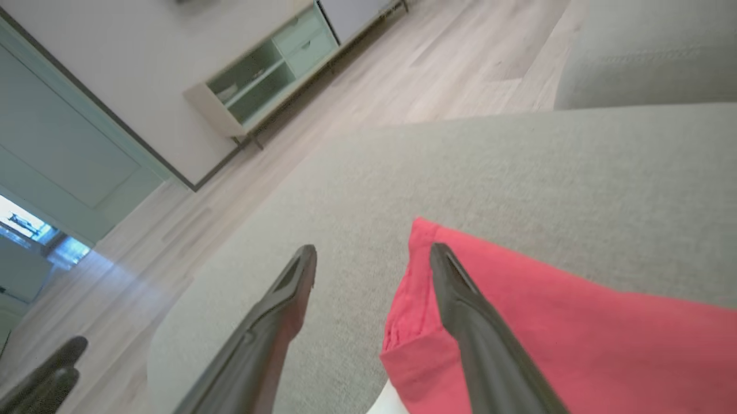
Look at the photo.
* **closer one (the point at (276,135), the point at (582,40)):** The point at (582,40)
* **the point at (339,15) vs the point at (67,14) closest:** The point at (67,14)
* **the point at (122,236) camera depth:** 7.0 ft
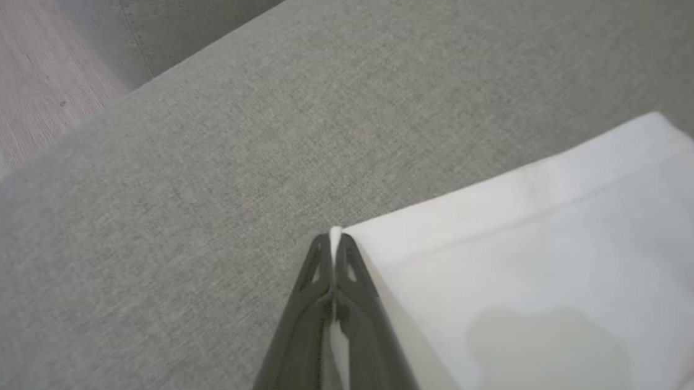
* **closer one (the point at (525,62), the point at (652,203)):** The point at (652,203)
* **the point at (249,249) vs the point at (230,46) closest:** The point at (249,249)
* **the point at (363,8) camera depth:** 0.5 ft
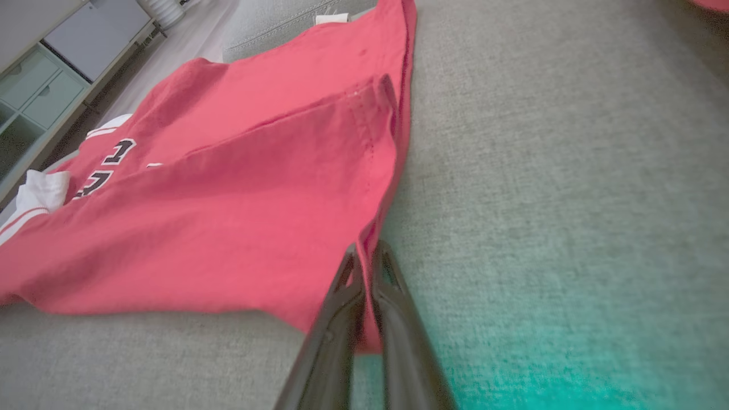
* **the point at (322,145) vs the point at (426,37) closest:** The point at (322,145)
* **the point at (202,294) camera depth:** 0.4 ft
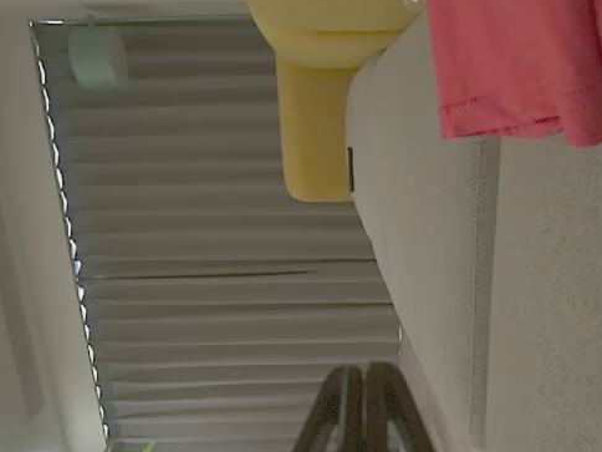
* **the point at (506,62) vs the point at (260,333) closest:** The point at (506,62)
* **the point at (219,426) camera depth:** 14.0 ft
